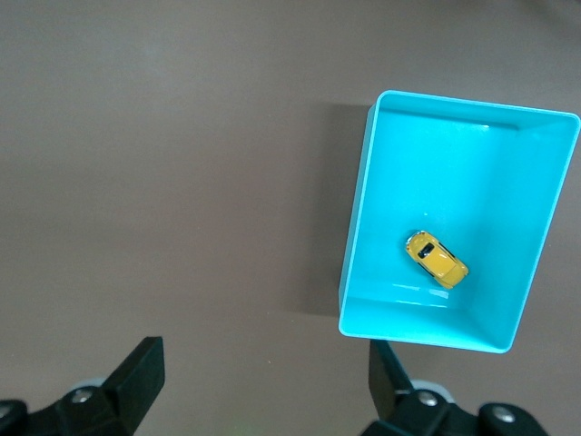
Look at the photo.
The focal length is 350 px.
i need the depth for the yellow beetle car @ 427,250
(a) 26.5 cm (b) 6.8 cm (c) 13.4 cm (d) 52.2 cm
d

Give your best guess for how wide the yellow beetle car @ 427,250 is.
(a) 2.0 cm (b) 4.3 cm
b

